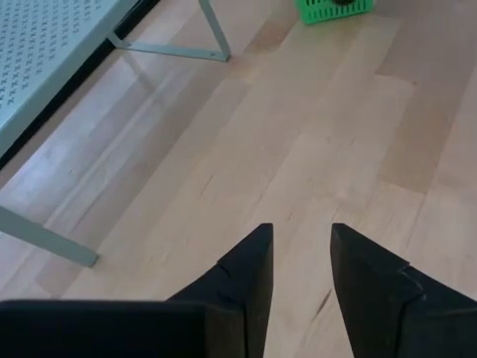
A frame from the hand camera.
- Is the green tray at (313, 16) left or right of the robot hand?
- Right.
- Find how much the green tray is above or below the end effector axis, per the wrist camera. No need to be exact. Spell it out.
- Twelve centimetres up.
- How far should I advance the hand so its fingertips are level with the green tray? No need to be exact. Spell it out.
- Thirty-eight centimetres.
